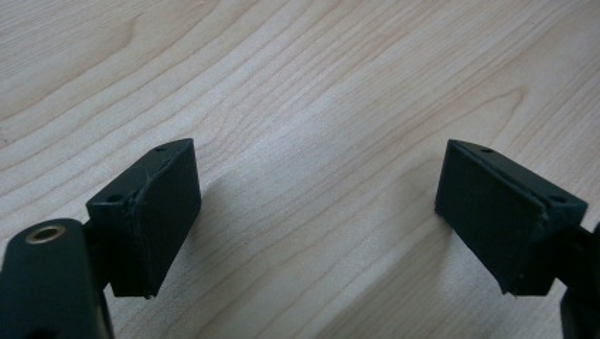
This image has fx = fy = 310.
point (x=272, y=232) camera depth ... 10.1 centimeters
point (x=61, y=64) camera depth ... 12.4 centimeters
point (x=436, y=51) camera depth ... 12.9 centimeters
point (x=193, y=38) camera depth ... 13.0 centimeters
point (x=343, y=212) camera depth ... 10.3 centimeters
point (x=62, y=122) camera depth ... 11.4 centimeters
